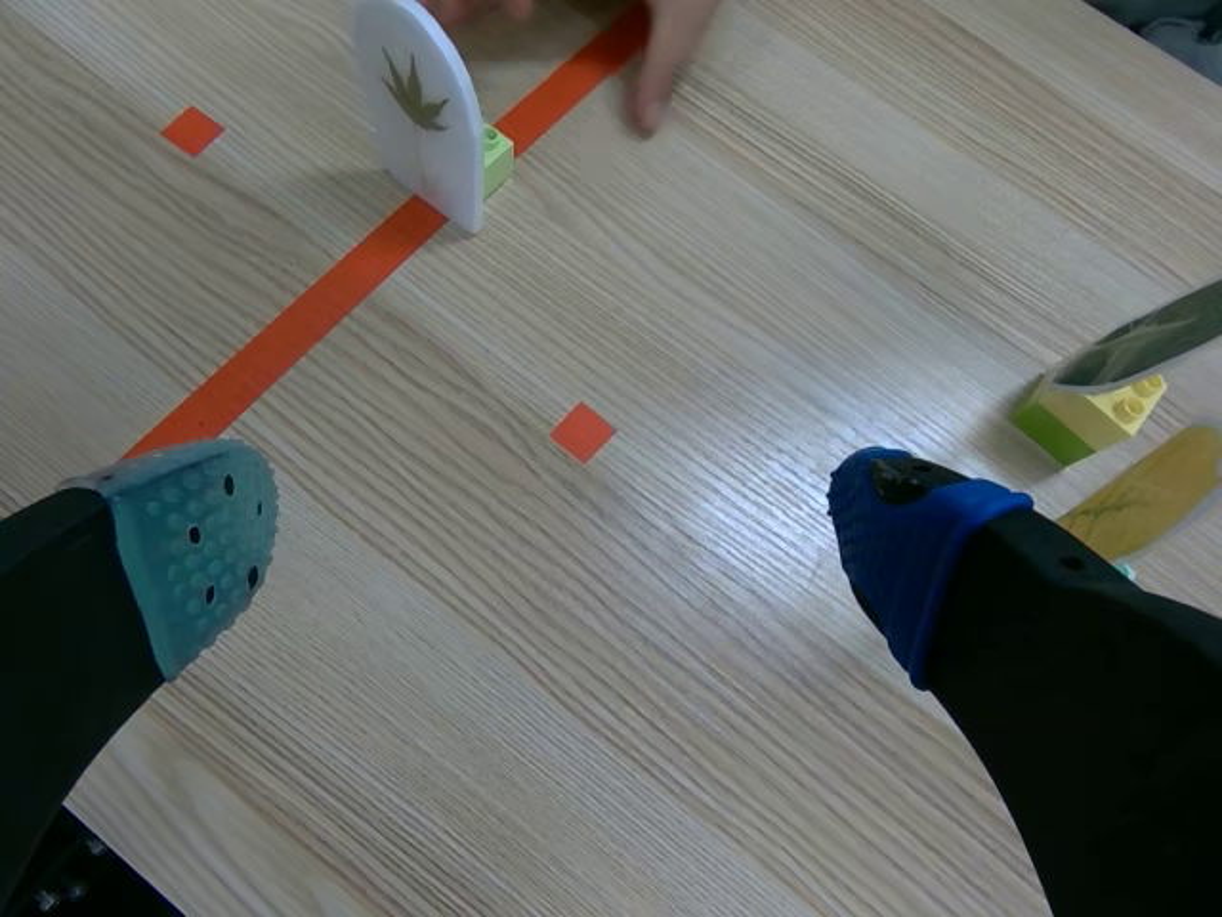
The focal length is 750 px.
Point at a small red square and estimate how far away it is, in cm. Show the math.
Pixel: (583, 430)
Endpoints: (567, 450), (598, 415)
Apparent size = sqrt((598 - 567)**2 + (450 - 415)**2) = 47 px
Physical size ~ 2.0 cm
Distance = focal length * physical size / apparent size = 750 * 2.0 / 47 = 31.9 cm
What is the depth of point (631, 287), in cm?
33.9
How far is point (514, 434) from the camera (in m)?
0.307
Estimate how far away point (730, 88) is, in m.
0.388
